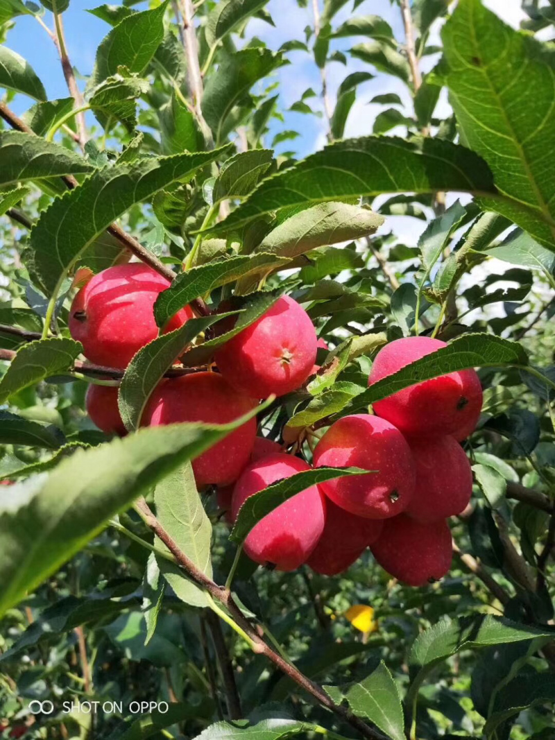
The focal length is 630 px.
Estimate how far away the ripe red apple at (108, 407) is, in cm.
26.3
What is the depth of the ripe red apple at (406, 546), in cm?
27.0
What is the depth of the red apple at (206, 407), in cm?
23.6
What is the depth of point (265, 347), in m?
0.23
